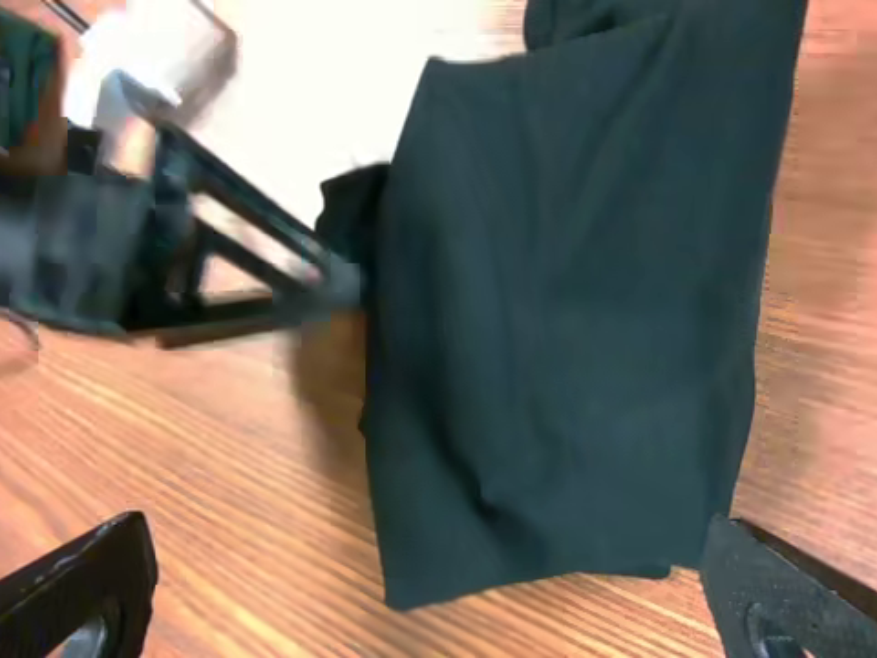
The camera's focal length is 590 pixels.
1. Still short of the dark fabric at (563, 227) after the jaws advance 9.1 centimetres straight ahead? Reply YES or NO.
YES
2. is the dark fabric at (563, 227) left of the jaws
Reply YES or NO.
NO
